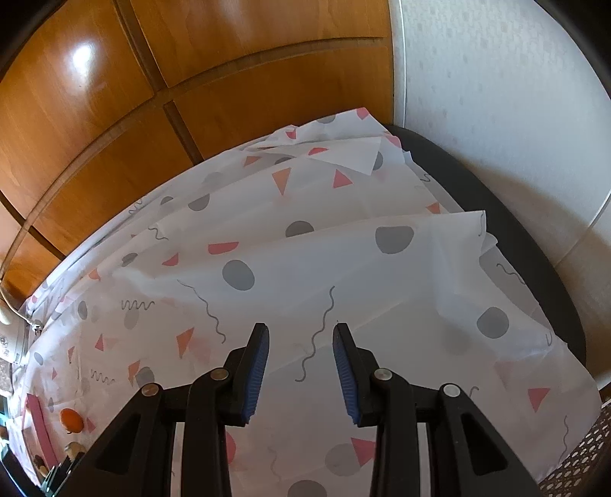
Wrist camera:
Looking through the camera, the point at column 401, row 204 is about 24.4 cm away.
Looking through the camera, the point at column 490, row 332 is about 14.0 cm away.
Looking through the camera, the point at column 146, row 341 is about 21.5 cm away.
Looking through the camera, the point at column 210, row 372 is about 7.6 cm away.
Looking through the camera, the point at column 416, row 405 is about 6.3 cm away.
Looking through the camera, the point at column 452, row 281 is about 15.2 cm away.
